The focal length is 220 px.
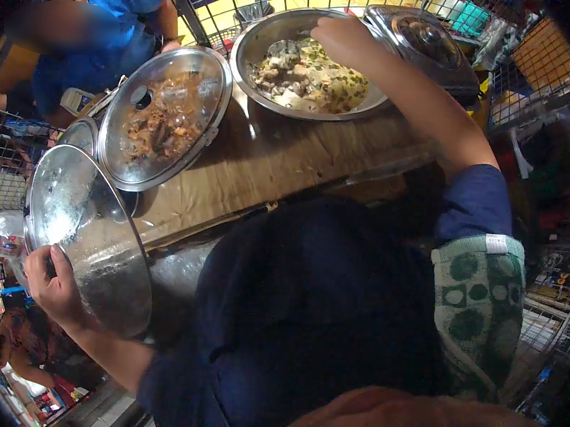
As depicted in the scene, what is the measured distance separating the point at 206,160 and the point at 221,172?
4.4 centimetres

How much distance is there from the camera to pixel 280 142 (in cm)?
41.8

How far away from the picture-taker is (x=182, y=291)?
4.741 feet

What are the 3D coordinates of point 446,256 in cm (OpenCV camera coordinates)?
(15.5, 4.1, 16.5)

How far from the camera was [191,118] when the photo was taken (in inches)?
15.24

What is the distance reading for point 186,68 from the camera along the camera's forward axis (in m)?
0.383

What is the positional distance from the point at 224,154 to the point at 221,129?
59mm

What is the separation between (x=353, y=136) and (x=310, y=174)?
0.125 metres

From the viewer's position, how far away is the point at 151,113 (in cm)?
37.4

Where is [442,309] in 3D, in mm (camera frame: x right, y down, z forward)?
(128, 77, 130)

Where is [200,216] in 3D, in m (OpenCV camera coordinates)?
(-0.167, 0.006, 0.409)

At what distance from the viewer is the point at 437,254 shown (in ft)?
0.571

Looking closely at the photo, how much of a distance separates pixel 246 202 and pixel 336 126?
23.9cm

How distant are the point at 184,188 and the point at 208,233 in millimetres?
874

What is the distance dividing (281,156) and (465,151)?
0.319 m

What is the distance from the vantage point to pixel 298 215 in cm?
45.7

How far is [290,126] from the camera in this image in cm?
42.1

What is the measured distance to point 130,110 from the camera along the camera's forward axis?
0.377m
